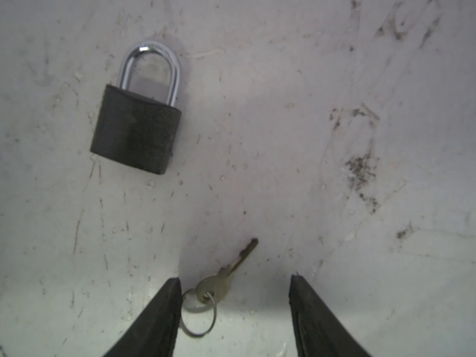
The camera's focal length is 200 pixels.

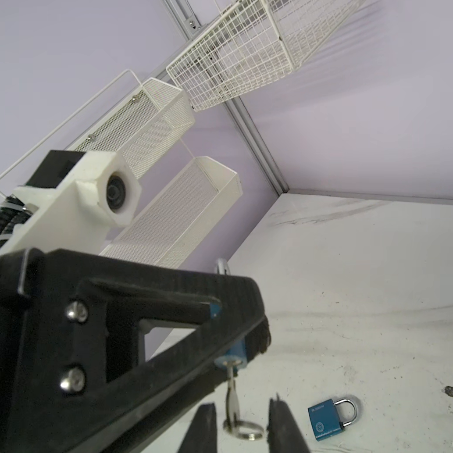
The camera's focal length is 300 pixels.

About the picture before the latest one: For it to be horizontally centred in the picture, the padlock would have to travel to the right.
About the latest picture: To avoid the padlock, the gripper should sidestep left.
